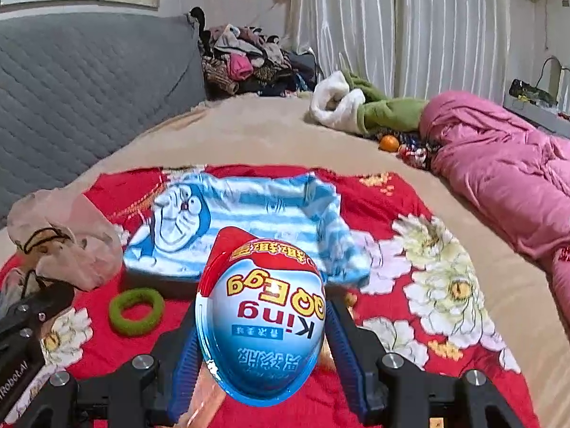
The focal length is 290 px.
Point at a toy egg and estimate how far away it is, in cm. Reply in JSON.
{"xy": [260, 301], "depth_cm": 9.0}
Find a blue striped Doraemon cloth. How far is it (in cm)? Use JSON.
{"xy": [296, 211], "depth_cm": 54.0}
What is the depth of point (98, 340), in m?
0.30
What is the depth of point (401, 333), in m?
0.31
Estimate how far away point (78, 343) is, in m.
0.29
